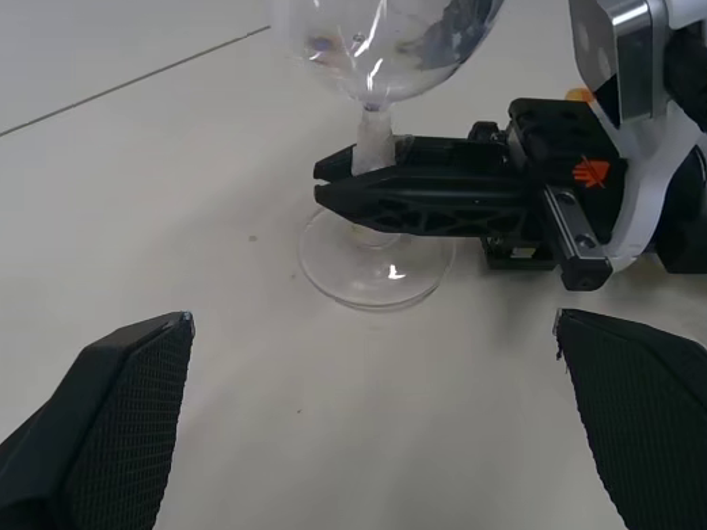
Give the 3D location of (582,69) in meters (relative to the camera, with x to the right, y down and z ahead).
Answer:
(0.075, -0.064, 0.178)

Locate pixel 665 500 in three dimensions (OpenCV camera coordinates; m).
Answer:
(0.041, 0.031, 0.071)

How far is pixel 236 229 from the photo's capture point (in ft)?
0.829

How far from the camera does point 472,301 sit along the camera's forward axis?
0.247 meters

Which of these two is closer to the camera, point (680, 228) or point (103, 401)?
point (103, 401)

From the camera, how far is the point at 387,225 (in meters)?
0.200

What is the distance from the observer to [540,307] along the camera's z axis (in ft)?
0.818

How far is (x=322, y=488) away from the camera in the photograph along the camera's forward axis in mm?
182

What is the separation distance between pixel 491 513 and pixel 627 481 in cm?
11.7

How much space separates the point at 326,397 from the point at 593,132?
141 millimetres

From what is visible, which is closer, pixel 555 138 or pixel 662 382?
pixel 662 382

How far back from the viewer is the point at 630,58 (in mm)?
145

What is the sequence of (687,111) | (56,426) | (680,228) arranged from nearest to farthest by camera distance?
1. (56,426)
2. (687,111)
3. (680,228)

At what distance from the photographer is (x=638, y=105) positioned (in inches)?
6.13

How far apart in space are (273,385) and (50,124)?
196 mm

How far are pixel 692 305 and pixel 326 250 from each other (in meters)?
0.172

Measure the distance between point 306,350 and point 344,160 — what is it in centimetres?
7.8

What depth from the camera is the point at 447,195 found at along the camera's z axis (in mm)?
192

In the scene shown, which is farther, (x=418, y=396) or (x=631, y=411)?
(x=418, y=396)

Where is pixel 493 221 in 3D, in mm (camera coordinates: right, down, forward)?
(51, -16, 202)

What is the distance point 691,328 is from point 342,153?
17.5 centimetres

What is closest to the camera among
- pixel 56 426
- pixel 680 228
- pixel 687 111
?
pixel 56 426

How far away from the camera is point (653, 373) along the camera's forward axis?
7.6 centimetres
